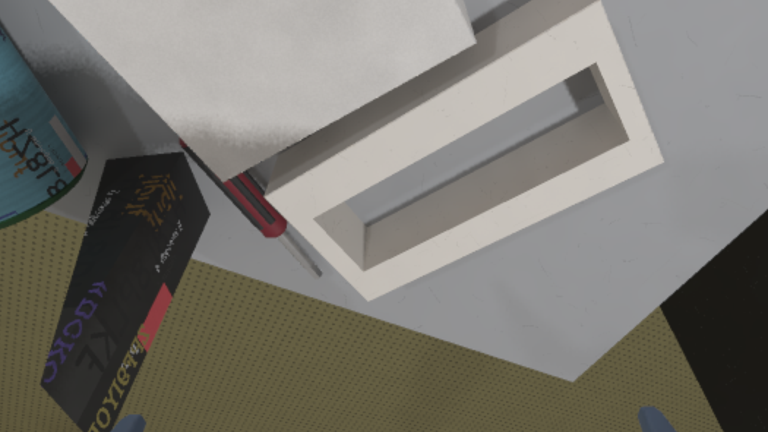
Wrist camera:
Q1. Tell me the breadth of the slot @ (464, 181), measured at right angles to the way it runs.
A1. around 41 millimetres

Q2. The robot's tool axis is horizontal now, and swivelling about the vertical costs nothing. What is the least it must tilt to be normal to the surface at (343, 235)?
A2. around 0°

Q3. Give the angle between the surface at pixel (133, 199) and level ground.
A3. around 90°

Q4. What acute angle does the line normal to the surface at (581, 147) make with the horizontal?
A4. around 0°

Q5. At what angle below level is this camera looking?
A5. around 53°

